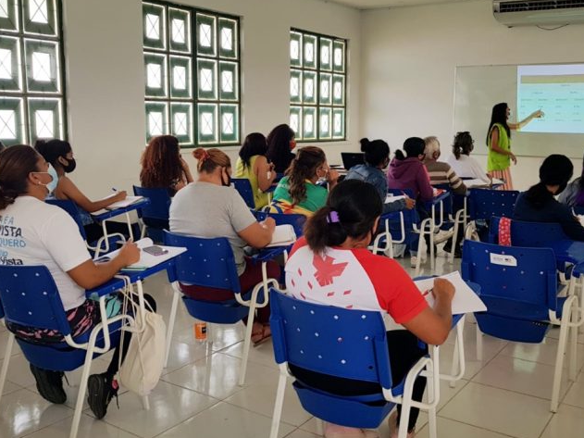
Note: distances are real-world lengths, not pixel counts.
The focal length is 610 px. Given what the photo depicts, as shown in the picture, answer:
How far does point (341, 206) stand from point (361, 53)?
7.68 meters

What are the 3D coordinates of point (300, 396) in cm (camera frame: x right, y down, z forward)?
(3, 61, 211)

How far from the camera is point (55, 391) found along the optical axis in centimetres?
285

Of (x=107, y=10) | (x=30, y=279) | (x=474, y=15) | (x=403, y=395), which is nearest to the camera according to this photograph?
(x=403, y=395)

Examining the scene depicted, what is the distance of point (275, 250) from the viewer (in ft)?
10.0

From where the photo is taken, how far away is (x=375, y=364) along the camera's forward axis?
188cm

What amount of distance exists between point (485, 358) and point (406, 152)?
2184mm

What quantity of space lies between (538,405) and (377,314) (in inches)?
58.3

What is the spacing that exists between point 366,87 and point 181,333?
6282 mm

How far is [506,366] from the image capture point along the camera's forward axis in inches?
129

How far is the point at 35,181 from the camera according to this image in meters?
2.45

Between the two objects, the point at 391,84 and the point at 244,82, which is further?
the point at 391,84

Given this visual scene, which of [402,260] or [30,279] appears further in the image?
[402,260]

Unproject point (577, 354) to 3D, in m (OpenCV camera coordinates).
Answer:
(1.61, 0.76, 3.39)

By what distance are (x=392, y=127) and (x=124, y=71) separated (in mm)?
4400

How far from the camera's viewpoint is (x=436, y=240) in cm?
581

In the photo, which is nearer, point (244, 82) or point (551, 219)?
point (551, 219)

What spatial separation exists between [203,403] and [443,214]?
356 centimetres

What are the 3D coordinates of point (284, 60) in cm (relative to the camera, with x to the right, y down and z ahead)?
(-9, -202, 774)

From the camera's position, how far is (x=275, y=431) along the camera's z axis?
7.28ft

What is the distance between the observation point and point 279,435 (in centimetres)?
260

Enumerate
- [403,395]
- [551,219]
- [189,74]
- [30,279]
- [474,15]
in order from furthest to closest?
[474,15], [189,74], [551,219], [30,279], [403,395]

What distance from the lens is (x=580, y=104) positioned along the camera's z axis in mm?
7413
